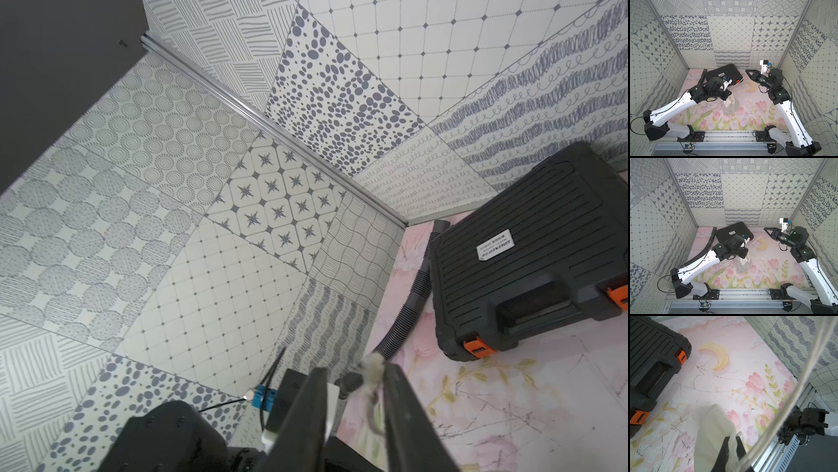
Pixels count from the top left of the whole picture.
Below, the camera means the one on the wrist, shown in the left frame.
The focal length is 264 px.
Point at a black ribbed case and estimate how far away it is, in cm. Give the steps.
Position in the image: (550, 253)
Edge pixels: (531, 170), (578, 322)
Size in pixels = √((578 − 531)² + (322 − 170)²) = 159 px
Actual size ≈ 27.5 cm
Distance from the camera = focal length × actual size / size in pixels = 264 × 27.5 / 159 = 45.7 cm
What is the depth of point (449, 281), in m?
0.574
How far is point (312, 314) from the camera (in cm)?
83.6
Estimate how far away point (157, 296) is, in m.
0.660
